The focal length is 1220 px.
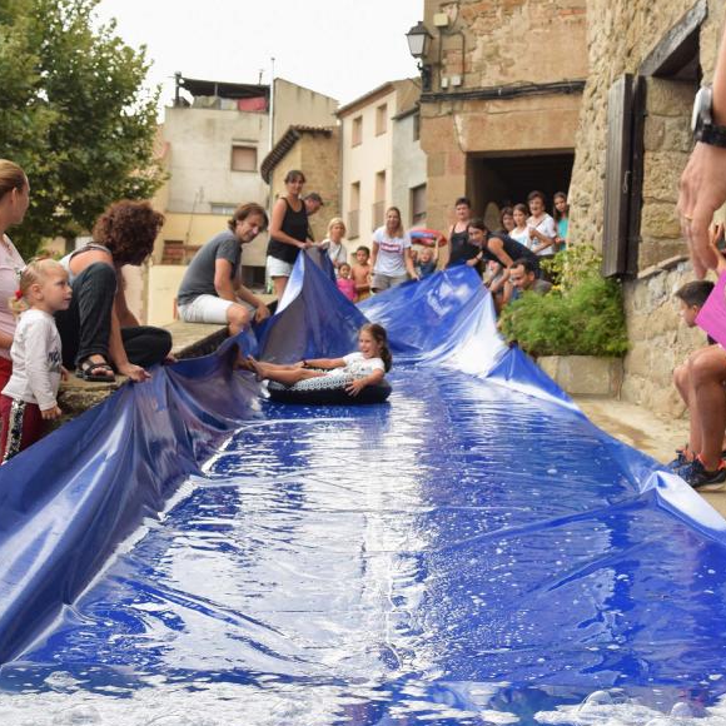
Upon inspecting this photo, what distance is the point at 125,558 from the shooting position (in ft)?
12.2

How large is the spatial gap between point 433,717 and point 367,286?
1568 centimetres

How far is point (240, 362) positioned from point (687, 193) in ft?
23.2

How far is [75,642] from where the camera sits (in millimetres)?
2880

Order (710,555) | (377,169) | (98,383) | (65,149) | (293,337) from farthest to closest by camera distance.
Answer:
(377,169) > (65,149) > (293,337) > (98,383) > (710,555)

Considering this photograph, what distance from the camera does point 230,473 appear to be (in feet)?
18.1

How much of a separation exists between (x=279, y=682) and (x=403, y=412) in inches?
218

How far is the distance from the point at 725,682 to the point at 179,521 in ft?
7.67

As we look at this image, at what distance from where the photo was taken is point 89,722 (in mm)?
2248

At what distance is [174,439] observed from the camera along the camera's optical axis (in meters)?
5.55

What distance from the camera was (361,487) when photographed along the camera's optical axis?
5.10 metres

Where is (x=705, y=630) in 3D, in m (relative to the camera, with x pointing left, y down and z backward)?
(-0.82, 0.64, -2.89)

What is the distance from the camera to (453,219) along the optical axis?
18.6 m

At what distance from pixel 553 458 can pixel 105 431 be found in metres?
2.18

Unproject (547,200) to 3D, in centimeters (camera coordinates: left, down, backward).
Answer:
(-356, -312, -2339)

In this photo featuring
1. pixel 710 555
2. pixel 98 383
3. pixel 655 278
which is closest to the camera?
pixel 710 555

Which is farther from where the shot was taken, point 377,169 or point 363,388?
point 377,169

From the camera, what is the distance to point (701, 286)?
17.4ft

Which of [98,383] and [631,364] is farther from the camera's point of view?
[631,364]

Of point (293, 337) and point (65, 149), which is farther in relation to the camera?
point (65, 149)

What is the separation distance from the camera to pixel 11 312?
4670mm

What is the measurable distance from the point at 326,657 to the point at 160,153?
50.2 meters

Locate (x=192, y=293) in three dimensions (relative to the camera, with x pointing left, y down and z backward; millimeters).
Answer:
(1303, -531, -9385)
